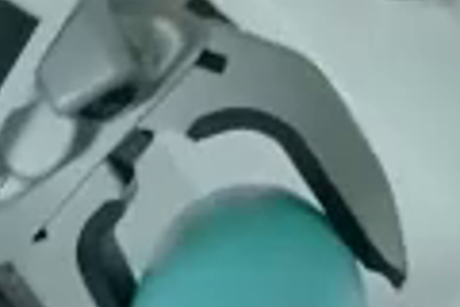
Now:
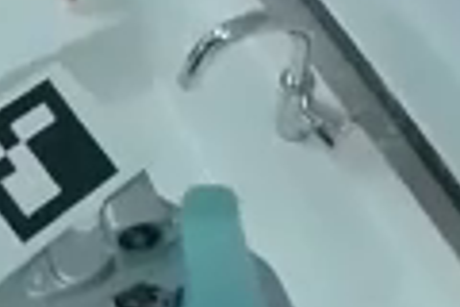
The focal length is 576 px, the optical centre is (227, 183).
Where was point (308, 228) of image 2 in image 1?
[433, 97]
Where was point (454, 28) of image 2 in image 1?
out of view
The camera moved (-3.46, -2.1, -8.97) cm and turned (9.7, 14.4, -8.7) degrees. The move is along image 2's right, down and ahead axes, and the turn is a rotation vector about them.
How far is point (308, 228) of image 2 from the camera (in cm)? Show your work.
In image 1: (433, 97)
Lens distortion: too large to triangulate
Estimated depth ≈ 72.8 cm
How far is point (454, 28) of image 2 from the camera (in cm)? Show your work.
In image 1: out of view, so can't triangulate
Estimated depth ≈ 139.2 cm
